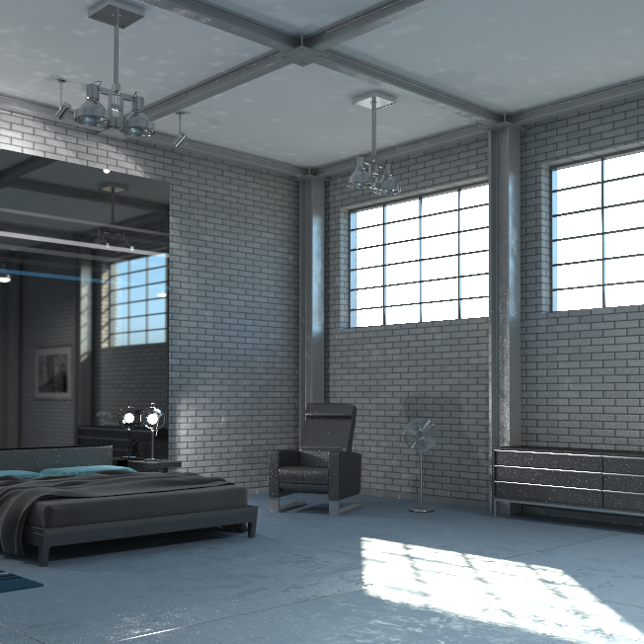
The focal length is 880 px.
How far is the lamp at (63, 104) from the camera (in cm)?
789.3
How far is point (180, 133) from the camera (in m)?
8.689
